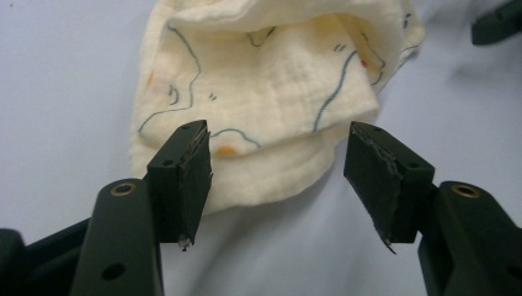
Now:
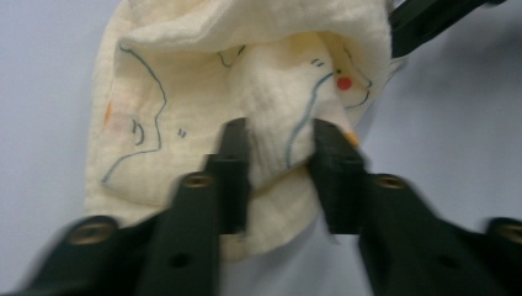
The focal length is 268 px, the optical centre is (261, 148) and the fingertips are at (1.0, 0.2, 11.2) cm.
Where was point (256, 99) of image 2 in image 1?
[288, 71]
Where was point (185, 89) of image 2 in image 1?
[217, 64]
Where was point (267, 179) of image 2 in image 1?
[289, 136]
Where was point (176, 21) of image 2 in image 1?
[215, 5]
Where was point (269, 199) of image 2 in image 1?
[285, 155]
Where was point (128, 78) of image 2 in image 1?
[170, 53]
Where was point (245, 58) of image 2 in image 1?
[276, 38]
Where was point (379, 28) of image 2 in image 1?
[393, 11]
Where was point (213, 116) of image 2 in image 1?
[242, 85]
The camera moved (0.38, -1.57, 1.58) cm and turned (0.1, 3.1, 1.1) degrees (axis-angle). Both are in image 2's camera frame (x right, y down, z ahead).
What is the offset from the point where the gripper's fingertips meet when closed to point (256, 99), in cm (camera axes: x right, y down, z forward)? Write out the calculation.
Same point in image 1: (288, 71)
Lens distortion: small
Without the rotation = (288, 71) rotated by (-0.1, -3.1, -1.1) degrees = (272, 71)
Parallax in y = 71 - 99 = -28 px
Pixels from centre = 71 - 148 = -77 px
Depth = (focal length × move down - pixels from centre × move ahead) / parallax = (268 × (-1.57) - (-77) × 1.58) / (-28) = (-420.76 - (-121.66)) / (-28) = -299.1 / (-28) = 10.7 cm
Right of the camera = (x - centre x) × depth / focal length = (256 - 261) × 10.7 / 268 = -0.2 cm
Down from the camera = (y - centre y) × depth / focal length = (99 - 148) × 10.7 / 268 = -2.0 cm
Offset = (right, down, depth) - fingertips = (-0.2, -2.0, 10.7) - (1.0, 0.2, 11.2) = (-1.2, -2.2, -0.5) cm
Between the fingers? no
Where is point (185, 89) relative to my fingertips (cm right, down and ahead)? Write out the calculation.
Same point in image 1: (217, 64)
Lens distortion: small
Without the rotation = (217, 64) rotated by (-0.1, -3.1, -1.1) degrees = (200, 65)
Parallax in y = 65 - 89 = -24 px
Pixels from centre = 65 - 148 = -83 px
Depth = (focal length × move down - pixels from centre × move ahead) / parallax = (268 × (-1.57) - (-83) × 1.58) / (-24) = (-420.76 - (-131.14)) / (-24) = -289.62 / (-24) = 12.1 cm
Right of the camera = (x - centre x) × depth / focal length = (185 - 261) × 12.1 / 268 = -3.4 cm
Down from the camera = (y - centre y) × depth / focal length = (89 - 148) × 12.1 / 268 = -2.7 cm
Offset = (right, down, depth) - fingertips = (-3.4, -2.7, 12.1) - (1.0, 0.2, 11.2) = (-4.4, -2.9, 0.9) cm
Between the fingers? no
